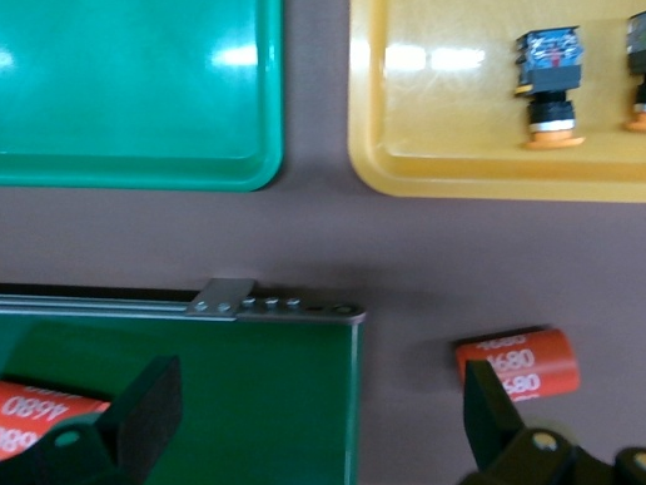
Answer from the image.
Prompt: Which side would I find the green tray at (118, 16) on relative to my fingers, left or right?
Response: Left.

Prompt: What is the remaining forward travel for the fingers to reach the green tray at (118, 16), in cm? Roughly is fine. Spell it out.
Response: Twenty centimetres.

